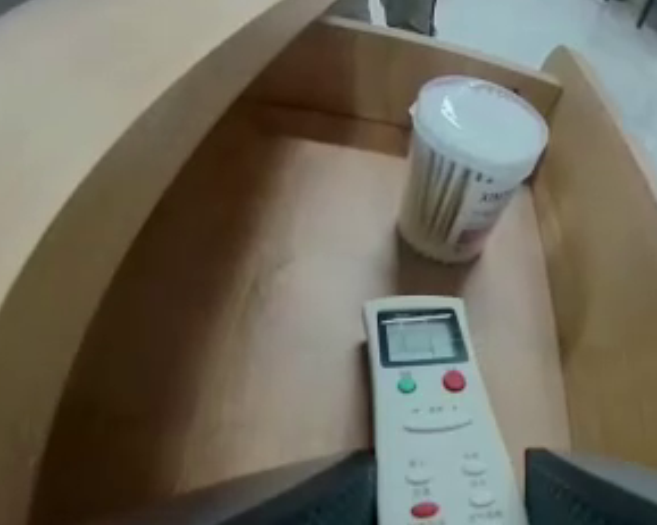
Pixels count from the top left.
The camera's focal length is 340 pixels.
[request] What's the depth of the spot at pixel (503, 267) in this frame?
[reply] about 17.7 centimetres
[request] Which one is deeper in the image, the spot at pixel (405, 446) or the spot at pixel (517, 3)?
[reply] the spot at pixel (517, 3)
[request] The spot at pixel (553, 392) vs the spot at pixel (460, 369): is the first one nearer the camera?
[reply] no
[request] I need to know: is the spot at pixel (605, 155) over 6 centimetres from the camera?
[reply] yes
[request] More than 30 centimetres between the camera and the spot at pixel (492, 371)?
[reply] no
[request] In the actual world, the spot at pixel (405, 446) is how far from the spot at pixel (553, 392)?
[reply] about 10.0 centimetres
